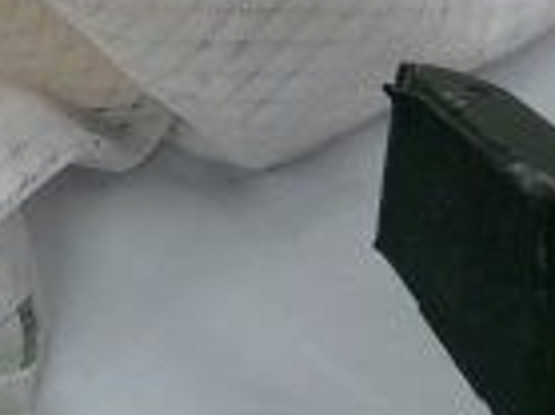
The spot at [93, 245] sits 184 mm from the camera.
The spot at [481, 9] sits 189 mm from the camera.
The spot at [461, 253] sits 94 mm from the camera.
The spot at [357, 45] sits 174 mm from the camera.
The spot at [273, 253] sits 181 mm from the camera.
